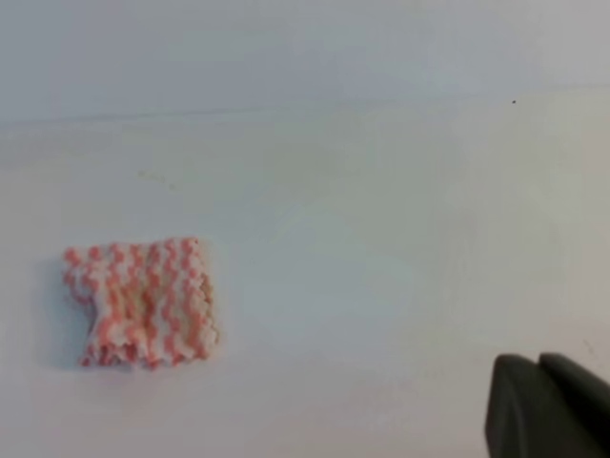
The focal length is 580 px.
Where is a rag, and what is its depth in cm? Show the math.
Location: (141, 301)
Edge pixels: (86, 311), (213, 297)
Size in the image = sqrt((213 - 86)^2 + (311 - 297)^2) = 128 px
Real size ≈ 7.6 cm
Distance = focal length * real size / size in the image = 580 * 7.6 / 128 = 34.4 cm
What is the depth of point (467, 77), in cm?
57.0
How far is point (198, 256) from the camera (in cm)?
38.3
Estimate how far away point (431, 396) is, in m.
0.311
